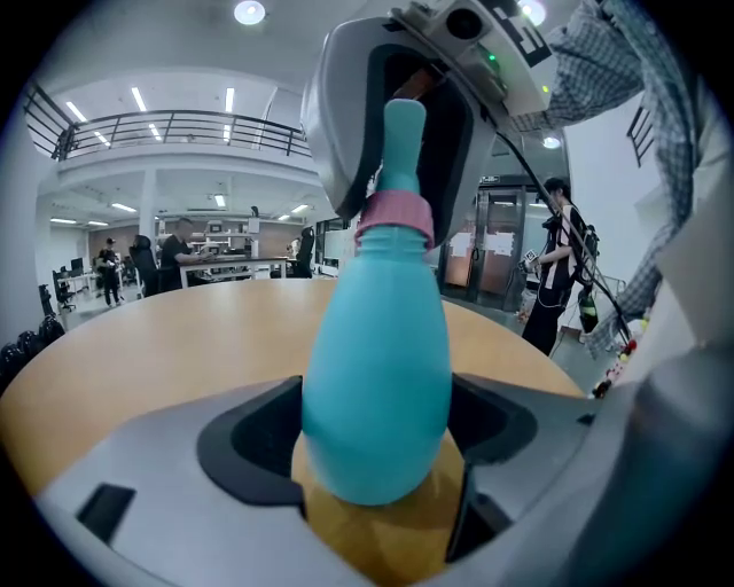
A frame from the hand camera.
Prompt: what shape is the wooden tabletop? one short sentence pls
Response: The tabletop looks round.

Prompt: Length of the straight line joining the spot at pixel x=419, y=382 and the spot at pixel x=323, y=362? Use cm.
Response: about 4cm

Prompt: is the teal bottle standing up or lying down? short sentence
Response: The teal bottle is upright.

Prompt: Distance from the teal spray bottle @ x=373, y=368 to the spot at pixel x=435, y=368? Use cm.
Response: about 3cm

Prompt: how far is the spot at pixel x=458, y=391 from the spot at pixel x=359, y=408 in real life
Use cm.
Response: about 5cm

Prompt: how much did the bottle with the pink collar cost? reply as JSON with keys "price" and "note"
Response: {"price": null, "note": "can't tell the price from the photo"}

